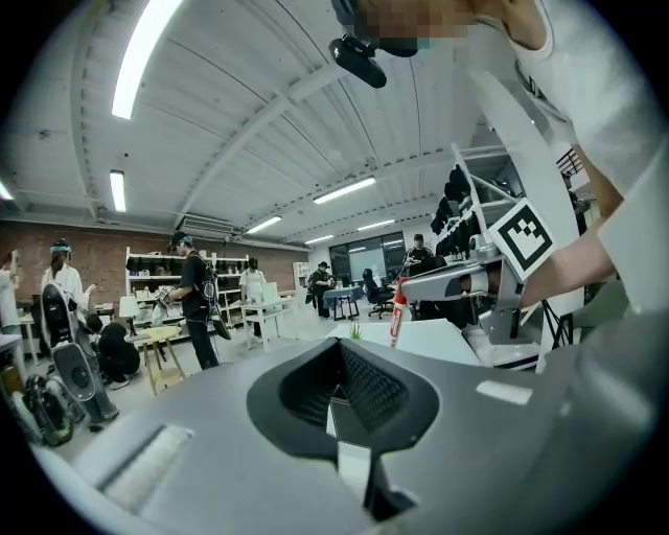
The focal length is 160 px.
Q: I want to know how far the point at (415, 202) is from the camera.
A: 3662 mm.
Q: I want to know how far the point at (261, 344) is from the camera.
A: 2401 mm.
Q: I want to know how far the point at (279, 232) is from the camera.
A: 4587 mm.
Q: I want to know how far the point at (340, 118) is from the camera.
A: 1451 mm.
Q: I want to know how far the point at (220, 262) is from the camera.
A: 3322 mm.
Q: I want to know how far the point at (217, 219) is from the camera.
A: 3166 mm.
